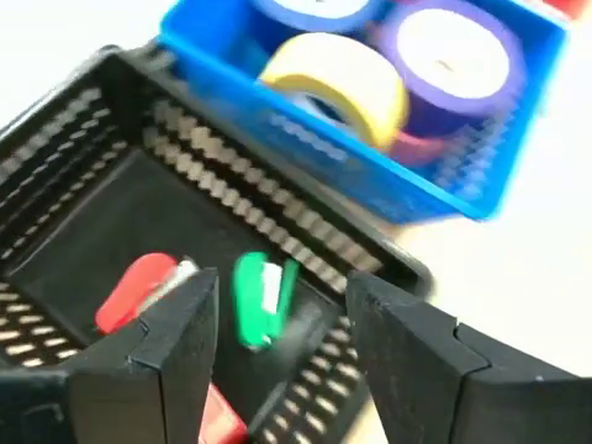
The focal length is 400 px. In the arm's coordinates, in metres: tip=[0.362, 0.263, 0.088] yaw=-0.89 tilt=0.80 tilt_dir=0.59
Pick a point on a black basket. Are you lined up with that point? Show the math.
Black basket: at (116, 178)
Spot straight below the gripper: (263, 334)
Gap right in the image ≈ -0.067 m
Gap up in the image ≈ 0.073 m
Image right, in the arm's axes = (cos(yaw), sin(yaw)) = (cos(-0.89), sin(-0.89)) = (0.629, -0.777)
Image up, in the arm's axes = (-sin(yaw), cos(yaw)) = (0.777, 0.629)
Move = gap right × image right + gap up × image up = -0.067 × (0.629, -0.777) + 0.073 × (0.777, 0.629) = (0.015, 0.098) m
Goal = tip + move = (0.362, 0.263) + (0.015, 0.098) = (0.377, 0.361) m
Distance to move = √(0.015² + 0.098²) = 0.099 m
Lined up (within 0.02 m)? 0.099 ≥ 0.02, so no
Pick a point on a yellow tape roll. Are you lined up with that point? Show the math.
Yellow tape roll: at (324, 67)
Spot straight below the gripper: (263, 334)
Gap right in the image ≈ 0.019 m
Gap up in the image ≈ 0.089 m
Image right, in the arm's axes = (cos(yaw), sin(yaw)) = (cos(-0.89), sin(-0.89)) = (0.629, -0.777)
Image up, in the arm's axes = (-sin(yaw), cos(yaw)) = (0.777, 0.629)
Move = gap right × image right + gap up × image up = 0.019 × (0.629, -0.777) + 0.089 × (0.777, 0.629) = (0.081, 0.041) m
Goal = tip + move = (0.362, 0.263) + (0.081, 0.041) = (0.443, 0.304) m
Distance to move = √(0.081² + 0.041²) = 0.091 m
Lined up (within 0.02 m)? 0.091 ≥ 0.02, so no
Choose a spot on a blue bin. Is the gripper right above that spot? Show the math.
Blue bin: at (210, 28)
Spot straight below the gripper: (263, 334)
Gap right in the image ≈ -0.026 m
Gap up in the image ≈ 0.121 m
Image right, in the arm's axes = (cos(yaw), sin(yaw)) = (cos(-0.89), sin(-0.89)) = (0.629, -0.777)
Image up, in the arm's axes = (-sin(yaw), cos(yaw)) = (0.777, 0.629)
Move = gap right × image right + gap up × image up = -0.026 × (0.629, -0.777) + 0.121 × (0.777, 0.629) = (0.078, 0.096) m
Goal = tip + move = (0.362, 0.263) + (0.078, 0.096) = (0.440, 0.359) m
Distance to move = √(0.078² + 0.096²) = 0.124 m
Lined up (within 0.02 m)? 0.124 ≥ 0.02, so no
